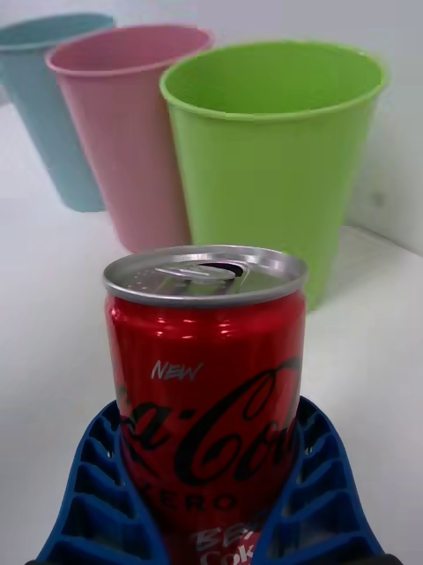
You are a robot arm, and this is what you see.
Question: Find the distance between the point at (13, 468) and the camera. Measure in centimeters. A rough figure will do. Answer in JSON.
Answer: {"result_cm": 29}

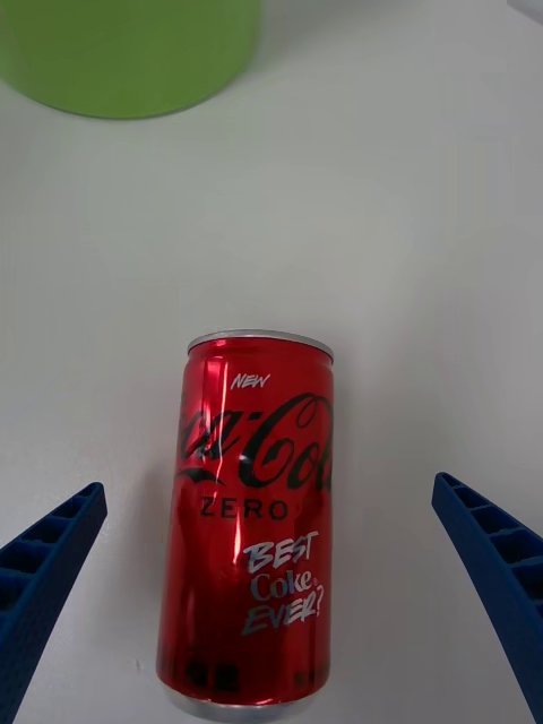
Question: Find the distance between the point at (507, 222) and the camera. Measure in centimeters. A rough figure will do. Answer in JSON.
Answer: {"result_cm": 22}

